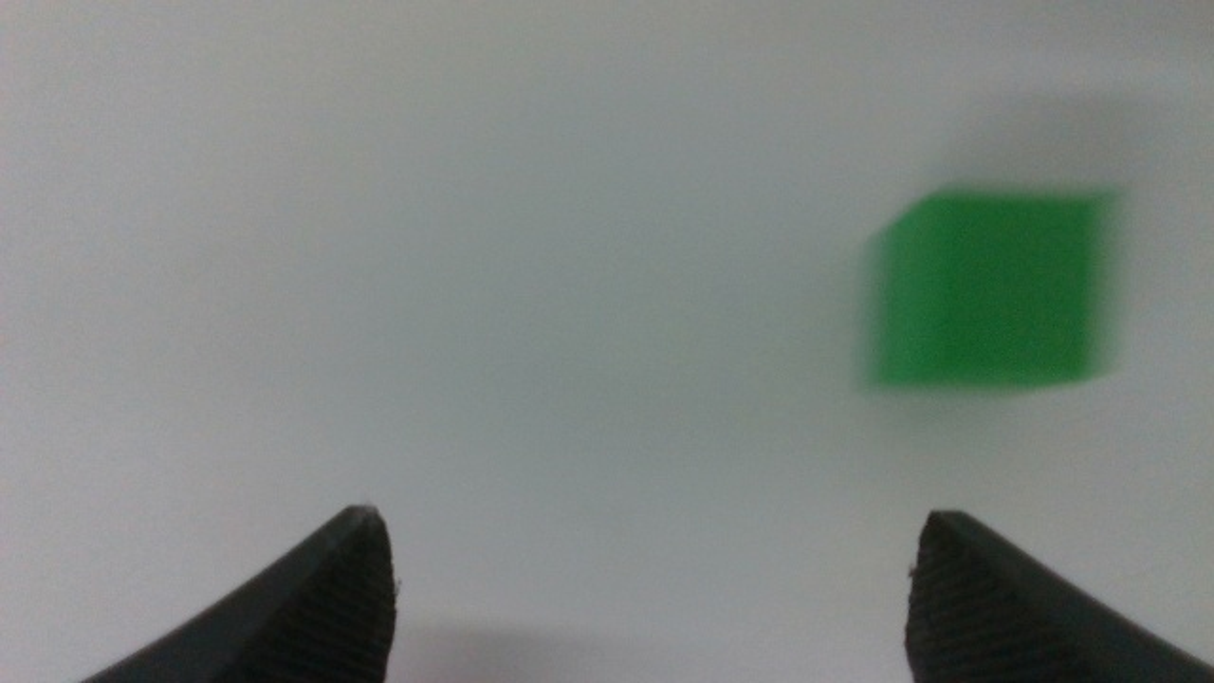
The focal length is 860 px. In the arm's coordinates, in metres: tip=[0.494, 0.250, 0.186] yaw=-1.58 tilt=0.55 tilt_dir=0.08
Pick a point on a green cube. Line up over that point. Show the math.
Green cube: pixel (993, 268)
Spot straight below the gripper: (654, 531)
Gap right in the image ≈ 0.088 m
Gap up in the image ≈ 0.070 m
Image right, in the arm's axes = (cos(yaw), sin(yaw)) = (cos(-1.58), sin(-1.58)) = (-0.009, -1.000)
Image up, in the arm's axes = (-sin(yaw), cos(yaw)) = (1.000, -0.009)
Move = gap right × image right + gap up × image up = 0.088 × (-0.009, -1.000) + 0.070 × (1.000, -0.009) = (0.069, -0.089) m
Goal = tip + move = (0.494, 0.250) + (0.069, -0.089) = (0.563, 0.161) m
Length of the move = √(0.069² + (-0.089)²) = 0.113 m
Already lined up (within 0.02 m)? 0.113 ≥ 0.02, so no
